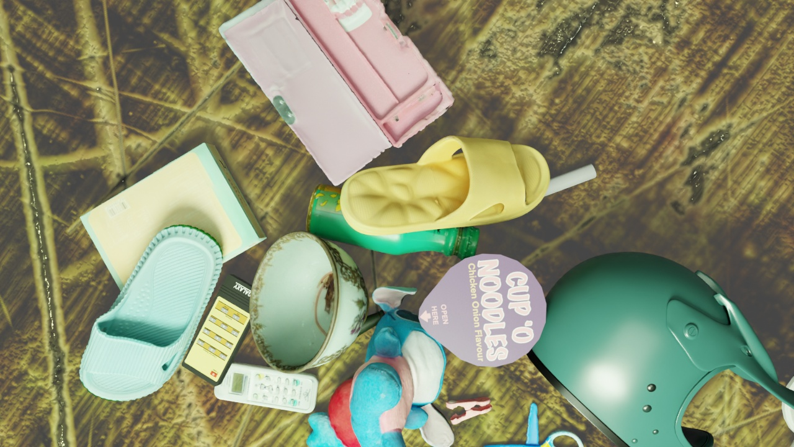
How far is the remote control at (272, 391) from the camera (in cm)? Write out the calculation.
Edges: (214, 387), (316, 403)
Actual size across the view ≈ 13.4 cm
Apparent size = √((316 − 214)² + (403 − 387)²) = 103 px
Focal length ≈ 570 px
Depth = focal length × actual size ÷ apparent size = 570 × 13.4 ÷ 103 = 74.2 cm
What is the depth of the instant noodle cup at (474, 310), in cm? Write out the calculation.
Edges: (445, 274), (534, 345)
Actual size across the view ≈ 13.5 cm
Apparent size = √((534 − 445)² + (345 − 274)²) = 114 px
Depth = focal length × actual size ÷ apparent size = 570 × 13.5 ÷ 114 = 67.5 cm
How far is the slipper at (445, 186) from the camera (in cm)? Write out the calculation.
Edges: (339, 197), (550, 173)
Actual size across the view ≈ 24.6 cm
Apparent size = √((550 − 339)² + (197 − 173)²) = 212 px
Depth = focal length × actual size ÷ apparent size = 570 × 24.6 ÷ 212 = 66.1 cm
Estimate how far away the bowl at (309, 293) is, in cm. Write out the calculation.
Edges: (301, 231), (301, 371)
Actual size across the view ≈ 16.7 cm
Apparent size = 371 − 231 = 140 px
Depth = focal length × actual size ÷ apparent size = 570 × 16.7 ÷ 140 = 68.0 cm
